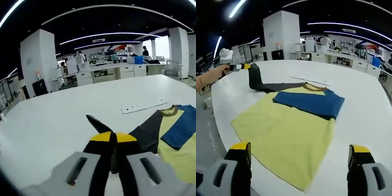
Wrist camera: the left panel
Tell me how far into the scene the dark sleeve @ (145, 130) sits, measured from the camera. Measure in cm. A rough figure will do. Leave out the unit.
27

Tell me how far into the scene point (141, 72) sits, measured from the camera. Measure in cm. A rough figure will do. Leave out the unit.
216

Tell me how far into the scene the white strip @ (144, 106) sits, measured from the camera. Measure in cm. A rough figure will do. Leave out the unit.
41

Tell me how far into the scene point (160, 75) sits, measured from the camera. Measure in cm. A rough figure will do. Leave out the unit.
90

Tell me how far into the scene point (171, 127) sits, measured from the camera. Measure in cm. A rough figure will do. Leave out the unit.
23

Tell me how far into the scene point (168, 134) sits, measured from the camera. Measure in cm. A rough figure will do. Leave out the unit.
21

